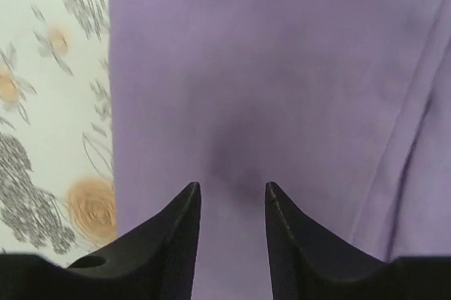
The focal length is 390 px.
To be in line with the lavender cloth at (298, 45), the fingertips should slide 0.025 m right.
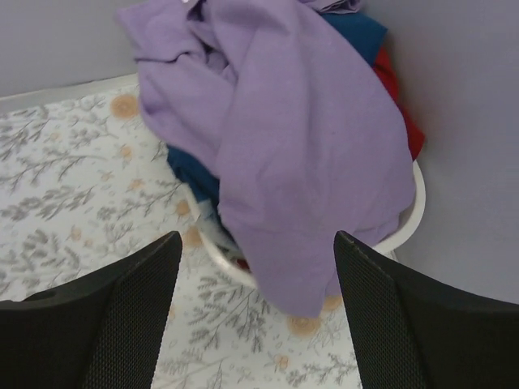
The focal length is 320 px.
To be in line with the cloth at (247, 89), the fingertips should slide 0.008 m left.
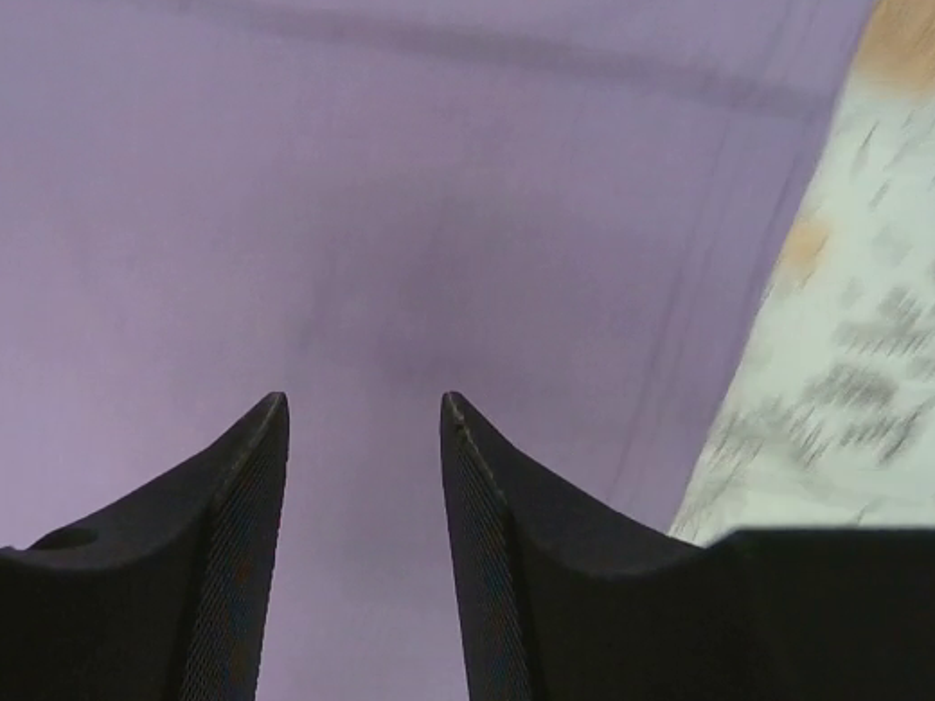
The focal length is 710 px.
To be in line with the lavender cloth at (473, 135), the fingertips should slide 0.035 m right.
